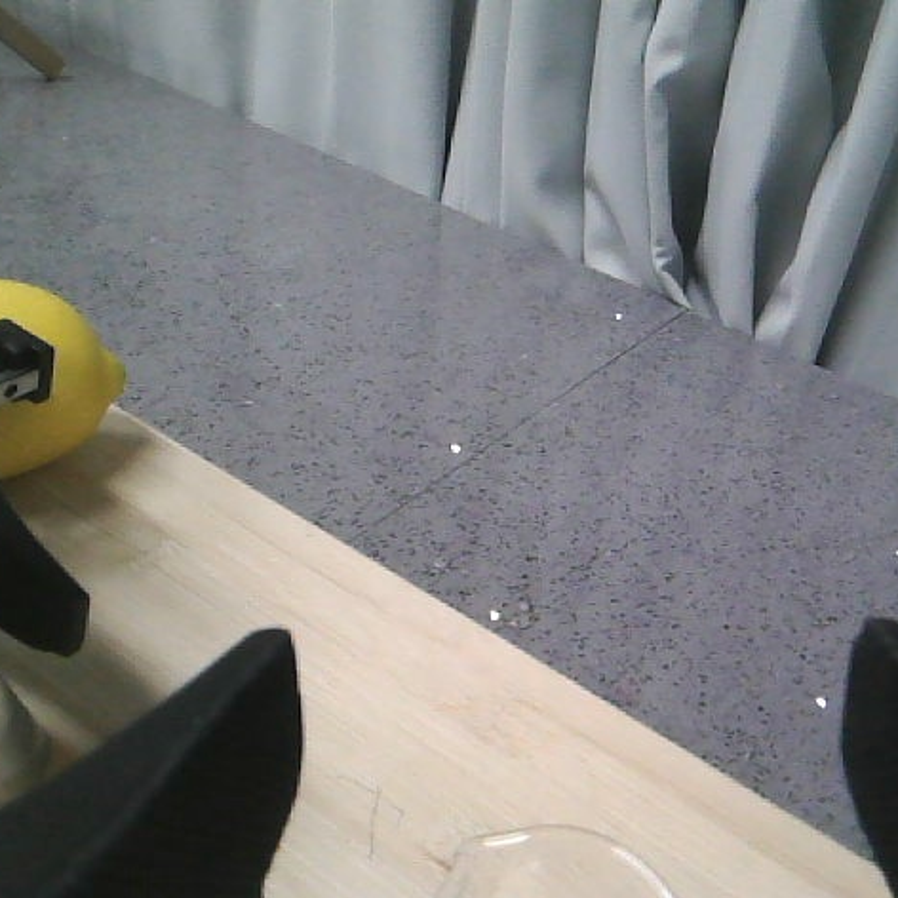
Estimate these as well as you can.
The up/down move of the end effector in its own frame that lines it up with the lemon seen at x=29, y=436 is 3.4 cm down.
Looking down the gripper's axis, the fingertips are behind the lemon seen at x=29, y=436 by 18.4 cm.
